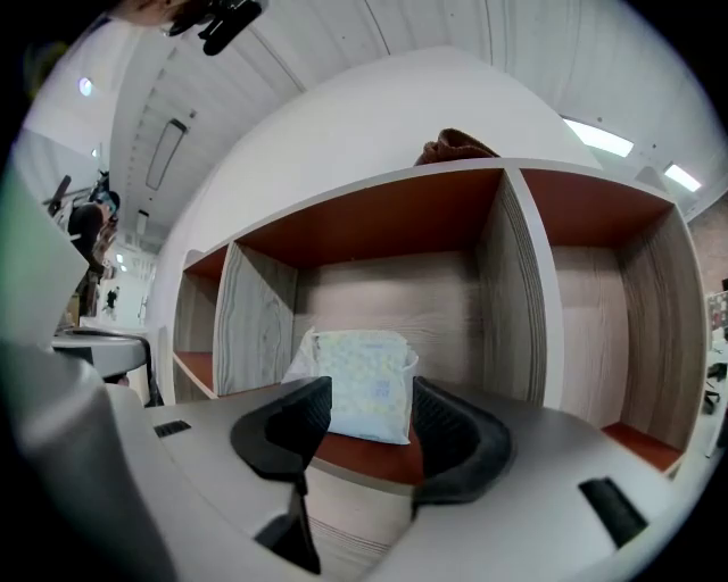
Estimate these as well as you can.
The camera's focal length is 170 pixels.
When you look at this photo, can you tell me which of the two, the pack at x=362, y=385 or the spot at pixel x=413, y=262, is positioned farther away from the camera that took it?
spot at pixel x=413, y=262
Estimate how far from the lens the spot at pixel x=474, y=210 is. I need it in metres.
0.134
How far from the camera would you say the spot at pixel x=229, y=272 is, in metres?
0.191
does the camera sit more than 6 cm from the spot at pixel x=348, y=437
Yes.
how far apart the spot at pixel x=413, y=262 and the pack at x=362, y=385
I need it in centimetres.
17.0
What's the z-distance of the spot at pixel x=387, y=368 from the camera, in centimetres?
13.1
